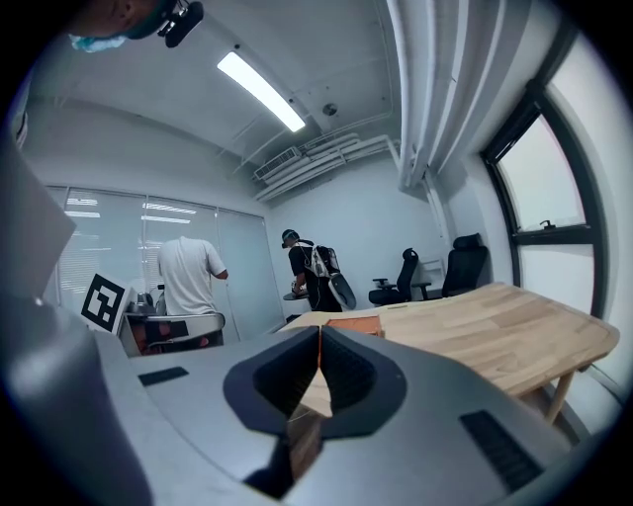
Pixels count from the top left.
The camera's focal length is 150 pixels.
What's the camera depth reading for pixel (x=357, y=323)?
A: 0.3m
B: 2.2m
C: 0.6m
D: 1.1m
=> C
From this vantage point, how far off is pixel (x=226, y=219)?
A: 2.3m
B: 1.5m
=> A
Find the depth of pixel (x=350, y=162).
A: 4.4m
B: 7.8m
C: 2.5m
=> C
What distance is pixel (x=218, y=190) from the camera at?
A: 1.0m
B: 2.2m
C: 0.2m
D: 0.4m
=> B
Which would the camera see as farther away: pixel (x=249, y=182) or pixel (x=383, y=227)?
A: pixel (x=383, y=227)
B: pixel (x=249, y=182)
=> B
